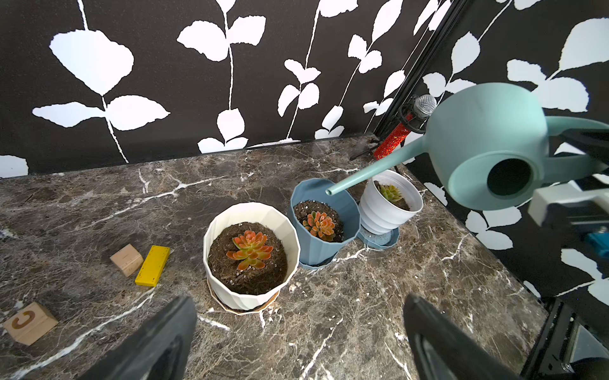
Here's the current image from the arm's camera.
estimated depth of the blue pot @ (346, 203) (cm) ... 43.6
the orange succulent @ (319, 224) distance from viewpoint (cm) ... 39.5
farthest of the mint-green watering can @ (478, 131) and the small white pot @ (386, 213) ... small white pot
